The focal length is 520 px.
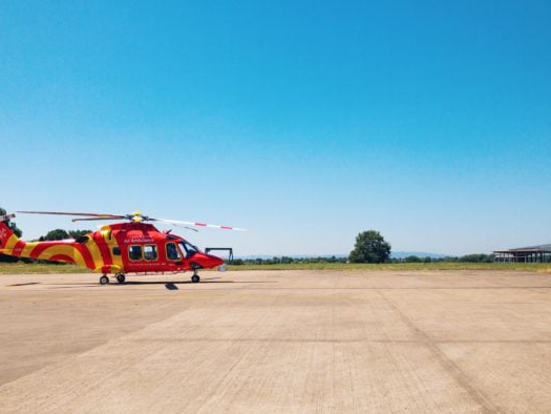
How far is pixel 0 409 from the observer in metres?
5.59

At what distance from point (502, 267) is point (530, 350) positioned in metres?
40.7

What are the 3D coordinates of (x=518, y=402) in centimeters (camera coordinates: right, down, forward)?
(265, 213, 573)

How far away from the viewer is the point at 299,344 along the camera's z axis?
9.39 metres

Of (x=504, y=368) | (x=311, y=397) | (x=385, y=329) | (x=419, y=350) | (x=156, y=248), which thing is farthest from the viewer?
(x=156, y=248)

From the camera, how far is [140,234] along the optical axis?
2776cm

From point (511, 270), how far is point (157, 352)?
37.3 metres

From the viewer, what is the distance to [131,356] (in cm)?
834

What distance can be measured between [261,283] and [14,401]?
20973 mm

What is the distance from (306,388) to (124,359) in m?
3.21

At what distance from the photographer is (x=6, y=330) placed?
1128 cm

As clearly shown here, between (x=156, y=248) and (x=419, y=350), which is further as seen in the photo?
(x=156, y=248)

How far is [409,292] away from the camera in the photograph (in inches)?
796

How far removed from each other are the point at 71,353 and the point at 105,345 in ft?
2.62

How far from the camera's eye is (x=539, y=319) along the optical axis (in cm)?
1237

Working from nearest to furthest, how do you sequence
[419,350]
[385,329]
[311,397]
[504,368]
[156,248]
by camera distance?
[311,397] → [504,368] → [419,350] → [385,329] → [156,248]

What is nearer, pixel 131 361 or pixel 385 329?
pixel 131 361

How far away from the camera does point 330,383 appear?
21.9 feet

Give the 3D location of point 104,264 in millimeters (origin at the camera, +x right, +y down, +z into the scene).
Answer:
(-9100, 3050, 27842)

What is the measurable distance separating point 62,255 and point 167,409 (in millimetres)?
25059

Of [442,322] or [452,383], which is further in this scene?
[442,322]

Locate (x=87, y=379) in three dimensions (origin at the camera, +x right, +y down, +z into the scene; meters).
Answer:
(-2.45, 2.26, 6.83)

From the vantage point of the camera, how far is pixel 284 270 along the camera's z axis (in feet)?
143
